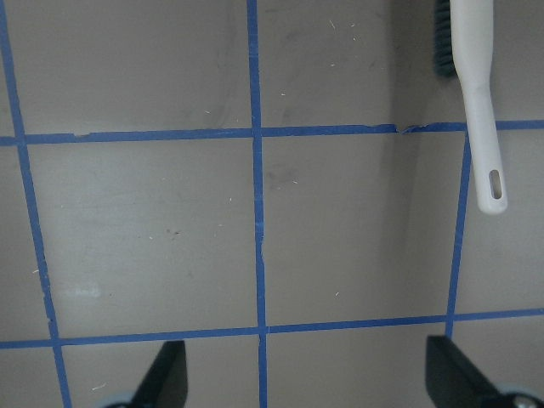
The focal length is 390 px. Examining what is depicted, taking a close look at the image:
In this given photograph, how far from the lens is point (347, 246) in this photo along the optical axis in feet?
1.514

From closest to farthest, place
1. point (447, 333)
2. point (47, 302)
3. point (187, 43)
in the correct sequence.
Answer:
point (187, 43) < point (47, 302) < point (447, 333)

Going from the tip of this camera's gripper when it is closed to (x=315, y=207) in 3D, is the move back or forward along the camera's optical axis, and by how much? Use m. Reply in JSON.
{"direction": "forward", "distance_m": 0.286}

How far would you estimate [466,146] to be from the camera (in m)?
0.442

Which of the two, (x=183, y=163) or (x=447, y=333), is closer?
(x=183, y=163)

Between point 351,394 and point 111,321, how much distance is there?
0.317 metres

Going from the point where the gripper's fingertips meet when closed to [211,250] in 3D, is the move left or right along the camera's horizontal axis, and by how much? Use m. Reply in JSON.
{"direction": "left", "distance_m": 0.083}

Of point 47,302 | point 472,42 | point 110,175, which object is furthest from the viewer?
point 47,302

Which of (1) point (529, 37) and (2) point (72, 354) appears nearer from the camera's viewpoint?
(1) point (529, 37)

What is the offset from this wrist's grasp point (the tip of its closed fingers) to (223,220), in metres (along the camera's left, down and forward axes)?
(0.067, -0.041, 0.282)

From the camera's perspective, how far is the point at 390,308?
487mm

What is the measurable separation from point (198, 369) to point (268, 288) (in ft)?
0.450

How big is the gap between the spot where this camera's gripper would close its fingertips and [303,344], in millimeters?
351

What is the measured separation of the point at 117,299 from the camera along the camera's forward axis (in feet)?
1.498

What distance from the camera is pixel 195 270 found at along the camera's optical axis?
0.455 meters

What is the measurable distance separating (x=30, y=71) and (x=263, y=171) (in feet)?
0.828

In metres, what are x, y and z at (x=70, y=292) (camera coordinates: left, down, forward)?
(0.232, 0.100, 0.450)

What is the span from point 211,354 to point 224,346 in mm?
20

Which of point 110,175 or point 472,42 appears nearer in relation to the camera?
point 472,42

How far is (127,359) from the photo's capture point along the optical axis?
0.477 m

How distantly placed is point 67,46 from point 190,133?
14.4cm

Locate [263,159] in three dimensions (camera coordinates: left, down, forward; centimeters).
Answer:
(1.1, -5.0, 42.8)

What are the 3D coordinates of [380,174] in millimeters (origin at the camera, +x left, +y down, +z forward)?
(-120, -34, 443)

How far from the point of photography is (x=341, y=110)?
0.421m

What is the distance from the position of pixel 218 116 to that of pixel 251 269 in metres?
0.177

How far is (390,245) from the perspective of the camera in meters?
0.465

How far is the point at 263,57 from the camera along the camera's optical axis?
402mm
